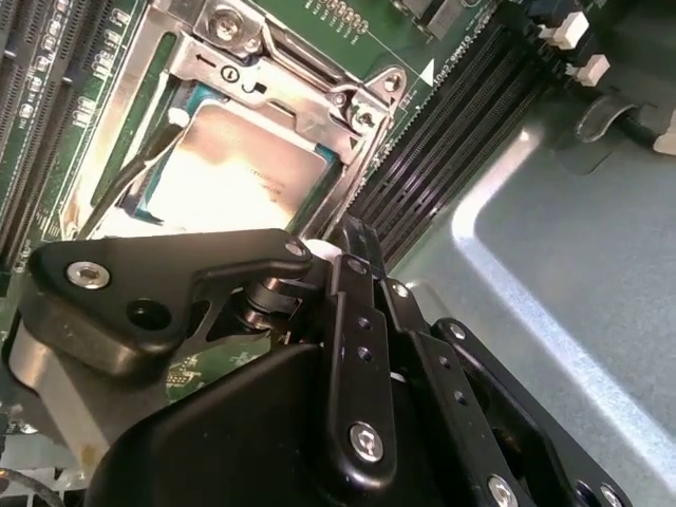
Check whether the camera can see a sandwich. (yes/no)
no
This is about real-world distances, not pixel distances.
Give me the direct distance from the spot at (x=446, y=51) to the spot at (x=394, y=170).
roughly 4.1 cm
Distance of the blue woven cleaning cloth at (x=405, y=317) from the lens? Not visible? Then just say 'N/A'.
N/A
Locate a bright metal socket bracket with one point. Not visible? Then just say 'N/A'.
(x=286, y=63)
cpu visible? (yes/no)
yes
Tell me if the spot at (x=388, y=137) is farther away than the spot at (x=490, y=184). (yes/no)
no
